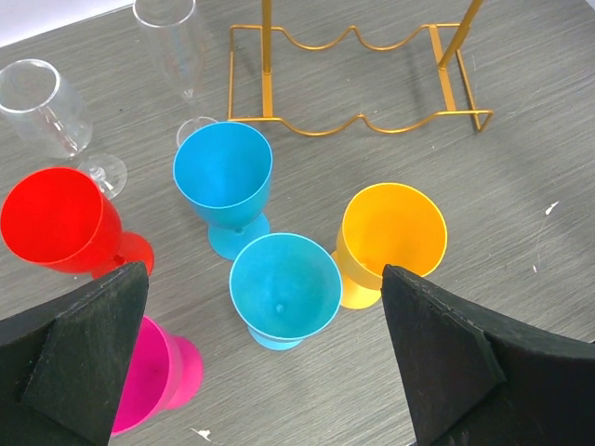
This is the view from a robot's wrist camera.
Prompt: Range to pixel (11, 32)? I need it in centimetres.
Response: I'd say 57 centimetres.

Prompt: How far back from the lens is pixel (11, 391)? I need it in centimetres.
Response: It's roughly 7 centimetres from the lens.

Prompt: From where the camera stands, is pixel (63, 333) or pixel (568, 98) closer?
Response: Pixel (63, 333) is nearer.

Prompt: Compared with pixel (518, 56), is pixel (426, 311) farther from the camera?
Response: no

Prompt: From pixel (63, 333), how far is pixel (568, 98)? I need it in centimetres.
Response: roughly 70 centimetres

